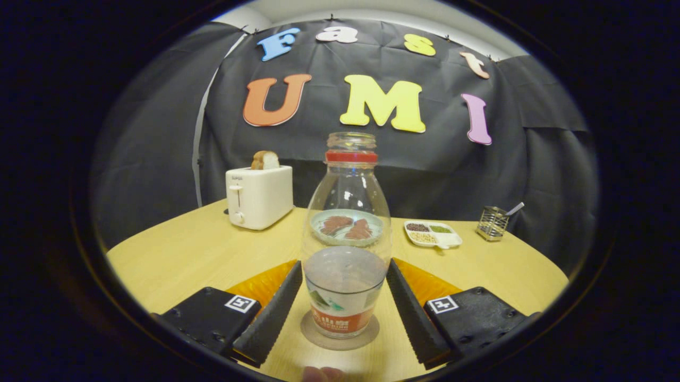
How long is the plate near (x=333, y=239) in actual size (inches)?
1.7
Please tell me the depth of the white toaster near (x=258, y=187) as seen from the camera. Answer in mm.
356
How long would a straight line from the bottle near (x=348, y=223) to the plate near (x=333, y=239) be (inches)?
0.5
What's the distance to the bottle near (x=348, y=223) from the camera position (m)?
0.097
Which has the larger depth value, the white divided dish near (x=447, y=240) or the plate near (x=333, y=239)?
white divided dish
